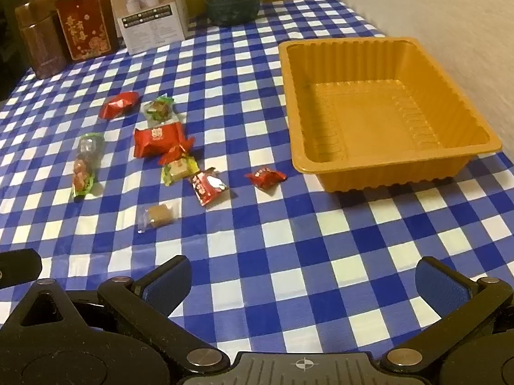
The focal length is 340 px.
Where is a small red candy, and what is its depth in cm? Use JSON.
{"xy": [265, 177], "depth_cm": 35.6}
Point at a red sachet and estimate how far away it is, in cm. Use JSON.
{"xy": [209, 185], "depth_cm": 35.4}
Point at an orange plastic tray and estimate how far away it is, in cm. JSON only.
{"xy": [300, 144], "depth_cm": 31.6}
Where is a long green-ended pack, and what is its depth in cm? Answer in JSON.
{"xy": [85, 166], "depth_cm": 37.7}
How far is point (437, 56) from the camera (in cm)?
49.0
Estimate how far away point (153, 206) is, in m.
0.35
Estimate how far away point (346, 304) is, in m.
0.27
